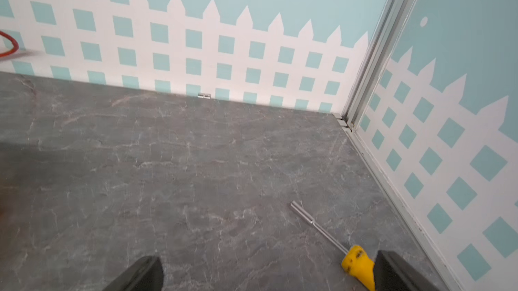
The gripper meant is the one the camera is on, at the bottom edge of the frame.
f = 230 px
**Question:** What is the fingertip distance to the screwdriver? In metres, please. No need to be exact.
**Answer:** 0.17 m.

